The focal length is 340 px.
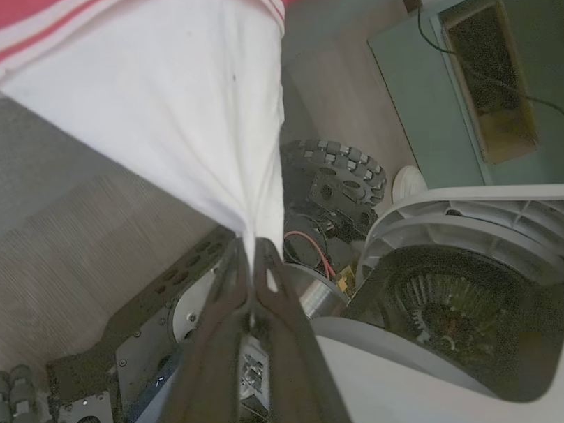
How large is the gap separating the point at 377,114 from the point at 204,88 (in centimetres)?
86.2

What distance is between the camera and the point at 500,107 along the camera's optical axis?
90.2 cm

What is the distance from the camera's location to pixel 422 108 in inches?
36.39

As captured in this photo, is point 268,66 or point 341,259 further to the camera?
point 341,259

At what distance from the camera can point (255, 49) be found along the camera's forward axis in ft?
0.472

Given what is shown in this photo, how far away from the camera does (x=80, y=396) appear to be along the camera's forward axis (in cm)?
26.8

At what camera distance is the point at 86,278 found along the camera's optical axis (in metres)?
0.444

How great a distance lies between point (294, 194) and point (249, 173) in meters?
0.433

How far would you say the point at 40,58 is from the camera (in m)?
0.106

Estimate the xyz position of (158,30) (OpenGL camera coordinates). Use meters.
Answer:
(-0.045, 0.067, -0.122)

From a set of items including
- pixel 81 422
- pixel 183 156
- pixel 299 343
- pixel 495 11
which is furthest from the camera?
pixel 495 11

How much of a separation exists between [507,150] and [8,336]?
110.5cm

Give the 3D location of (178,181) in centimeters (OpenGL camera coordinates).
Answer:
(-3.5, 1.0, -11.3)

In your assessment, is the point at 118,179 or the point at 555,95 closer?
the point at 118,179

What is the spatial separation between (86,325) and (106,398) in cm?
20.3

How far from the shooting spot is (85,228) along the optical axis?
44.3 cm

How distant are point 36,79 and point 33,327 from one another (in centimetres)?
42.3

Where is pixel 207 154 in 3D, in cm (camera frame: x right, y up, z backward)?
(-2.6, 2.0, -11.6)

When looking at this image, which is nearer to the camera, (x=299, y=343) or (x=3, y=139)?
(x=299, y=343)

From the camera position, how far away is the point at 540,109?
840mm

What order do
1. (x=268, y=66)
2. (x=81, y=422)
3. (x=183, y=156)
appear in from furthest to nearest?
(x=81, y=422) → (x=268, y=66) → (x=183, y=156)

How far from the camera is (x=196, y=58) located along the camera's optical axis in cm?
12.5

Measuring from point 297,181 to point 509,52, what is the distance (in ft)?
2.017
